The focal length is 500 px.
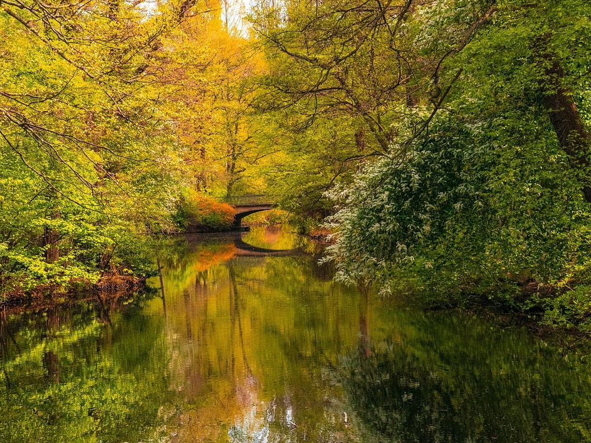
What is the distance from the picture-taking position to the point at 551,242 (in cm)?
917

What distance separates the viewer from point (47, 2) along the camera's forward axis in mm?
9971

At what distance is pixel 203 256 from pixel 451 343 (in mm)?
19558

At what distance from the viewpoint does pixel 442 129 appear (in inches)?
466

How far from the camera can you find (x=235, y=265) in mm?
25159

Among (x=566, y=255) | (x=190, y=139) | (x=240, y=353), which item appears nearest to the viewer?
(x=566, y=255)

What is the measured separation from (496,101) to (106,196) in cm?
912

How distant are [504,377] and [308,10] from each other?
314 inches

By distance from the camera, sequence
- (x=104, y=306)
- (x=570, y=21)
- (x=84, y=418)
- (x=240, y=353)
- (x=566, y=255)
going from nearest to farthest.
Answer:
1. (x=570, y=21)
2. (x=84, y=418)
3. (x=566, y=255)
4. (x=240, y=353)
5. (x=104, y=306)

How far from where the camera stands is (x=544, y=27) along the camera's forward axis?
6.59 metres

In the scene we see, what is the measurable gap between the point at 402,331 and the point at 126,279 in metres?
11.3

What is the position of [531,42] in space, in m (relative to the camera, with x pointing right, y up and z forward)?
(3.40, 2.58, 7.40)

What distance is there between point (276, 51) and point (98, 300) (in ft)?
34.1

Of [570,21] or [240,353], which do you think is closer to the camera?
[570,21]

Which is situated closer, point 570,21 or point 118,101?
point 570,21

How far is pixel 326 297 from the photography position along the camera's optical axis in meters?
16.4

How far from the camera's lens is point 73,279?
1558cm

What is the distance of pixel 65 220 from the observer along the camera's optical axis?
1374 centimetres

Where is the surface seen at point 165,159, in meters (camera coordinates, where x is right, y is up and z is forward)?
(-3.83, 1.83, 14.62)

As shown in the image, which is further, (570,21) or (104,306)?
(104,306)

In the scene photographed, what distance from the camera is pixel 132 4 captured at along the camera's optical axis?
11.9 meters

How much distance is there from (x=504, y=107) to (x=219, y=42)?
1162 inches

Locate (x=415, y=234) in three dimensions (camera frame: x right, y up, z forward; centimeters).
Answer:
(284, -31, 1200)
